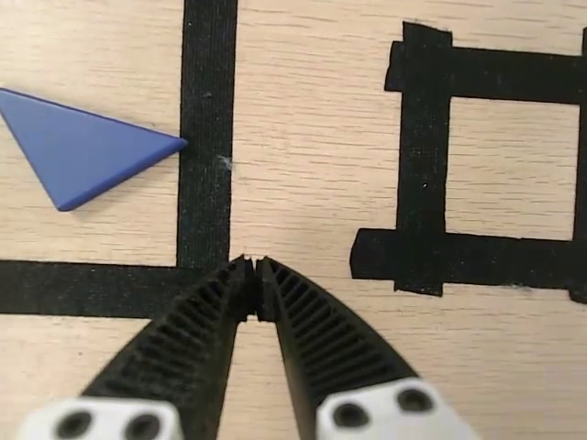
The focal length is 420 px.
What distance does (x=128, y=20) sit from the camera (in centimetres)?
14.7

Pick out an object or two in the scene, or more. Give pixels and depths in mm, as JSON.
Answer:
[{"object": "blue triangle", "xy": [83, 150], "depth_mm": 137}, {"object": "black tape square", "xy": [207, 110], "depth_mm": 148}]

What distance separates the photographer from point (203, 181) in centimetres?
14.8

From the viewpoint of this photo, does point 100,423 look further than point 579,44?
No

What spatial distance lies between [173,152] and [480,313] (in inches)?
4.96

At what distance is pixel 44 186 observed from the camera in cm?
13.7

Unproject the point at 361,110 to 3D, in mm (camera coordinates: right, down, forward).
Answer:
(27, -38, 153)

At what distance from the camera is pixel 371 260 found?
0.501 feet

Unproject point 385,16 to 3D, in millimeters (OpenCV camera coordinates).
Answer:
(35, -73, 153)

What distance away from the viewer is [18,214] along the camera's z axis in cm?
14.4

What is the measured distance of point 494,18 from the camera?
0.511 feet

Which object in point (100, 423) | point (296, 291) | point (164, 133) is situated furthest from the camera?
point (164, 133)

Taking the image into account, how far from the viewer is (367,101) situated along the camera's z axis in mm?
153

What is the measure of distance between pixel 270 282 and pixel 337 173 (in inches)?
2.12

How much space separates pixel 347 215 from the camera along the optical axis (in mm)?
152

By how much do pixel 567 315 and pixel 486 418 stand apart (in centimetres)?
4.9

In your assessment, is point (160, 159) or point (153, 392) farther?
point (160, 159)

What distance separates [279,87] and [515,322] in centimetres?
12.3
